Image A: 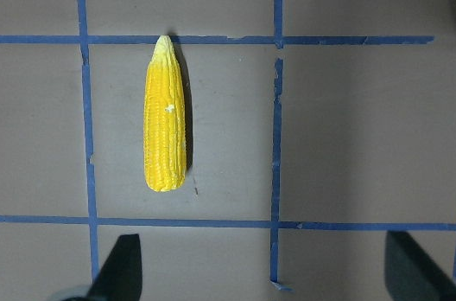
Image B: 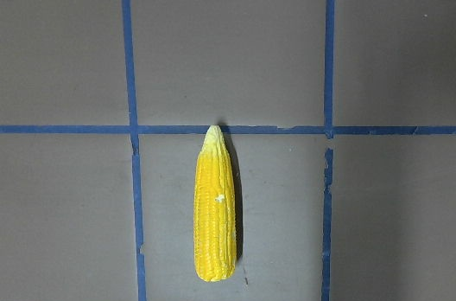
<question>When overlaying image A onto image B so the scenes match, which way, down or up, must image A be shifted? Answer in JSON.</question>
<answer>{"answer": "down"}</answer>
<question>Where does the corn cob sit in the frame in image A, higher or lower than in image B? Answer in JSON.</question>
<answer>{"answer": "higher"}</answer>
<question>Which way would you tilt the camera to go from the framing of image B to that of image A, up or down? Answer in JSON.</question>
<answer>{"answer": "down"}</answer>
